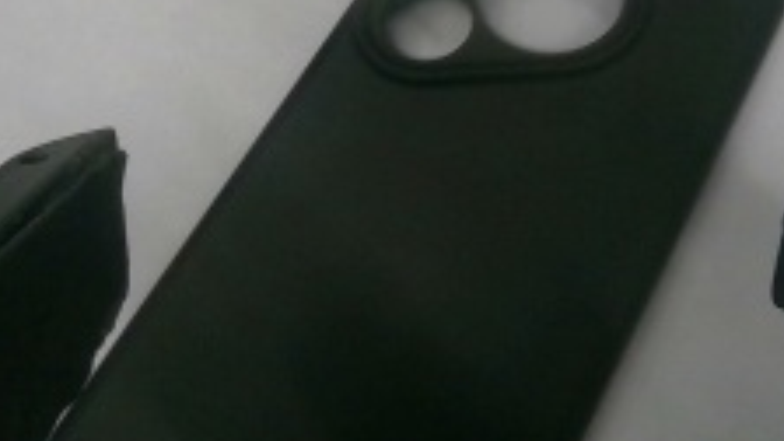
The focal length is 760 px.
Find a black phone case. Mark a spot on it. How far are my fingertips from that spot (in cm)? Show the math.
Where the fingertips would meet: at (432, 185), depth ≈ 11.2 cm
Black phone case: at (341, 397), depth ≈ 12.8 cm
Ahead = object depth - fingertip depth = 12.8 - 11.2 = 1.6 cm
Right of the fingertips ≈ -1.4 cm
Down from the fingertips ≈ 3.7 cm
Total distance = √(ahead² + right² + down²) = √(1.6² + (-1.4)² + 3.7²) = 4.3 cm
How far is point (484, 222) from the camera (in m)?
0.137
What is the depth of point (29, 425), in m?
0.073
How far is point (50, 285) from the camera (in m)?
0.076
